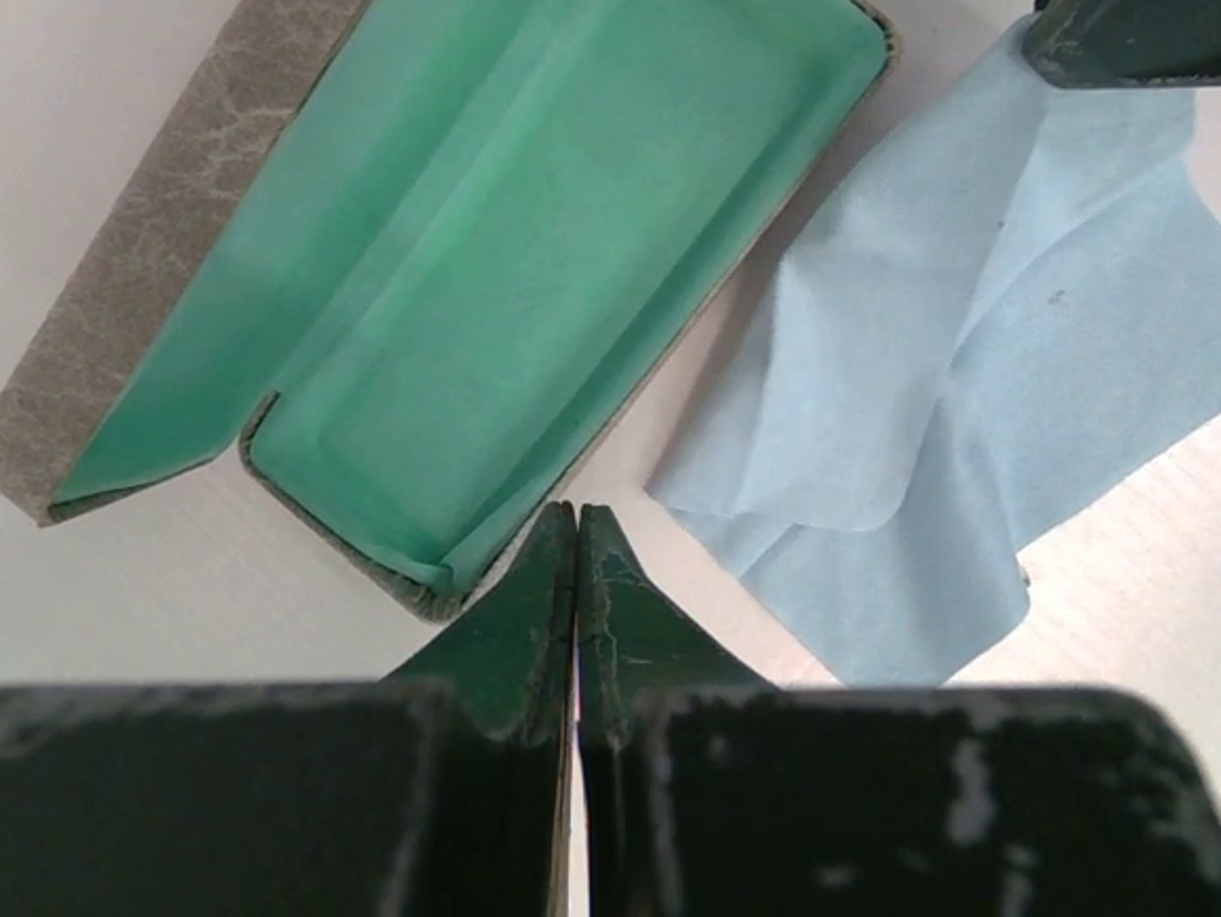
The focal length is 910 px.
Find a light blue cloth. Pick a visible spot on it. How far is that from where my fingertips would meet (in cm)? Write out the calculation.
Where the fingertips would meet: at (577, 526), depth ≈ 14.9 cm
Light blue cloth: at (1018, 317), depth ≈ 19.6 cm
Ahead = object depth − fingertip depth = 19.6 − 14.9 = 4.7 cm
Right of the fingertips ≈ 9.5 cm
Down from the fingertips ≈ -4.0 cm
Straight-line distance = √(ahead² + right² + down²) = √(4.7² + 9.5² + (-4.0)²) = 11.3 cm
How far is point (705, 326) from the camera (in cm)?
20.6
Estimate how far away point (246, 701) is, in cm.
3.3
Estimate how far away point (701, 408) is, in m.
0.208
